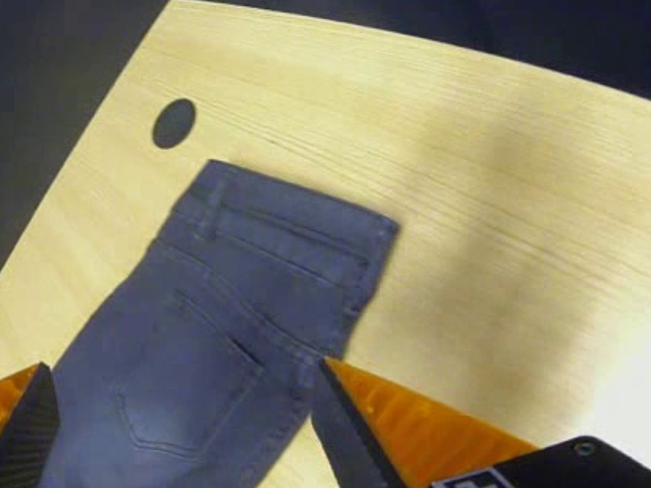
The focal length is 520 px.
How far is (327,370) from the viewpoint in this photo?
0.144 metres

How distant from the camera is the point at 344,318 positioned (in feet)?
0.969

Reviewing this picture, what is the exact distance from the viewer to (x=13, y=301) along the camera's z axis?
1.590ft

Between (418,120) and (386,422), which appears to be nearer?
(386,422)

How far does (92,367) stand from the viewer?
1.267 ft

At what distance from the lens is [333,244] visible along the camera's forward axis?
31.6 cm

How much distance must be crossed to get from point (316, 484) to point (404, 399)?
0.182 metres

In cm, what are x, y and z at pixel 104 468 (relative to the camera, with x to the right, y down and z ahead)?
(-15.5, 21.2, 34.0)

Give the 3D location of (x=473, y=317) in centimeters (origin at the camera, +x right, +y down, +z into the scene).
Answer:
(8.4, 4.7, 27.0)

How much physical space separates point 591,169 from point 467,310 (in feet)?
0.370

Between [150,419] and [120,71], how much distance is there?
399 millimetres

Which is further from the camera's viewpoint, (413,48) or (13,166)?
(13,166)

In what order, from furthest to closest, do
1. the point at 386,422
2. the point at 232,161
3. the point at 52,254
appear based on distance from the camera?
the point at 52,254
the point at 232,161
the point at 386,422

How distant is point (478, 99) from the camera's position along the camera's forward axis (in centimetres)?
30.6

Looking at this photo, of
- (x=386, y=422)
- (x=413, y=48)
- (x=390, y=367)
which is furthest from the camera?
(x=413, y=48)

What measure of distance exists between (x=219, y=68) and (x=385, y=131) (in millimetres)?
203

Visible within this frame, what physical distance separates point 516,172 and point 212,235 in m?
0.222

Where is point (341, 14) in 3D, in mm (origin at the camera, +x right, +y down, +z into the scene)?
(32, -284, 512)

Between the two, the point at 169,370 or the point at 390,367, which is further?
the point at 169,370

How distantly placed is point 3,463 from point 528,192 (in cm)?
27.8

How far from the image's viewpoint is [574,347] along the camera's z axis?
238 millimetres

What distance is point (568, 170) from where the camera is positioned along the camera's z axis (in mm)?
265

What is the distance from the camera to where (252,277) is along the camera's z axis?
1.107 feet
